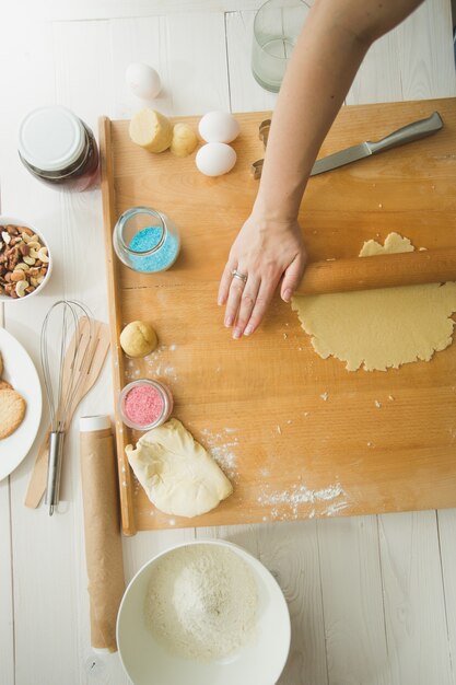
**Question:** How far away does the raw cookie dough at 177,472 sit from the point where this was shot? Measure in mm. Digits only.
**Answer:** 810

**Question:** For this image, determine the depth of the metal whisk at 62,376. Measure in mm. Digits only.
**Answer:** 884

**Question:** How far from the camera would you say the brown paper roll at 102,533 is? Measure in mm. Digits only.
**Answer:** 840

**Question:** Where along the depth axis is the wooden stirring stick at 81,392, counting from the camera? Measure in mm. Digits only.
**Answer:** 888

